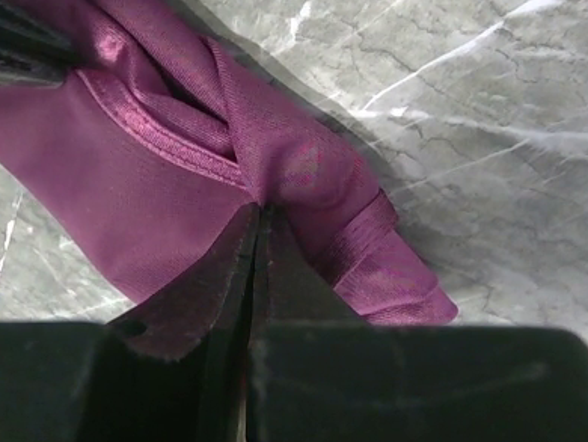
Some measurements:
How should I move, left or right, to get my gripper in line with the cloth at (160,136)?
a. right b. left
b. left
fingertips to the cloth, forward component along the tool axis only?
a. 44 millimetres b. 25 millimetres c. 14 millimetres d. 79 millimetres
c. 14 millimetres
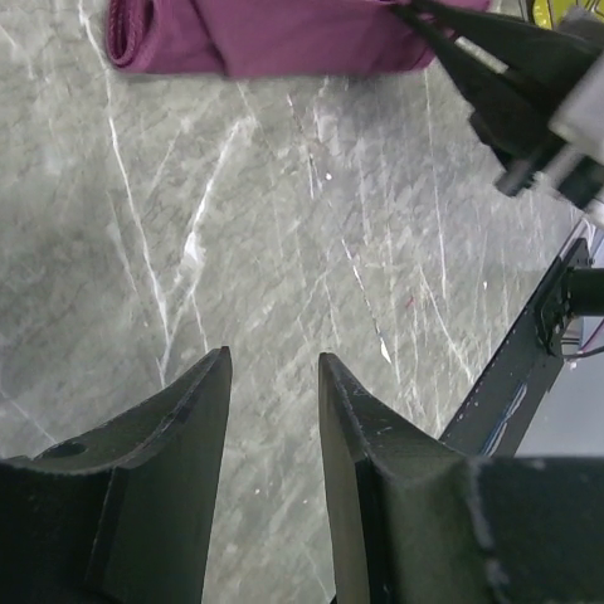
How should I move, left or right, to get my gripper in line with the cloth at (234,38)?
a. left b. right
a. left
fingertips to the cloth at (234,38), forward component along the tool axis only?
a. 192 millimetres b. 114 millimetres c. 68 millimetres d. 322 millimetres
a. 192 millimetres
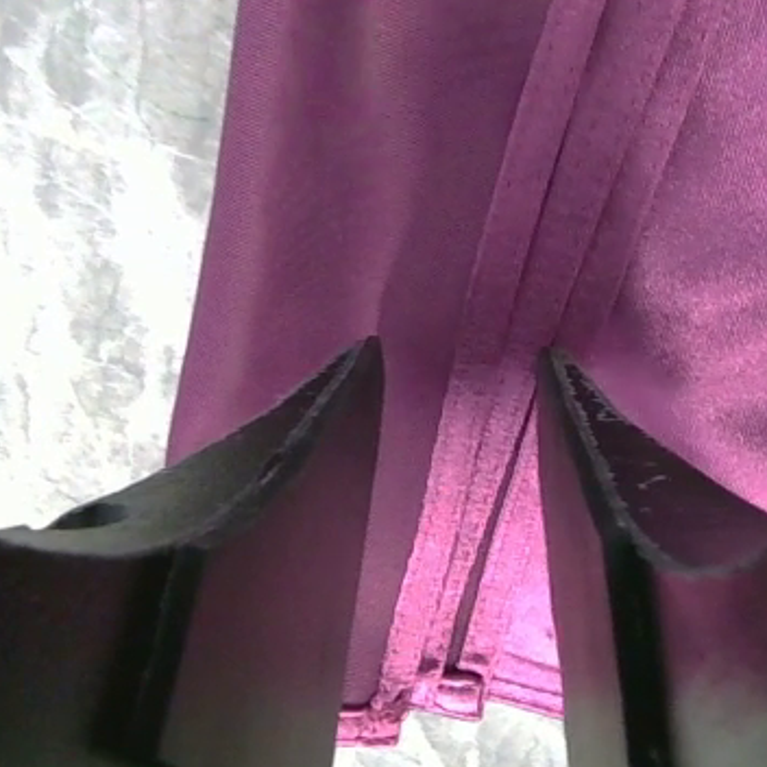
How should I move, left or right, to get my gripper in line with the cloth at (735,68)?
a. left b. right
b. right
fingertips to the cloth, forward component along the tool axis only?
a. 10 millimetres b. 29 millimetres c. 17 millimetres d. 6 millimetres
b. 29 millimetres
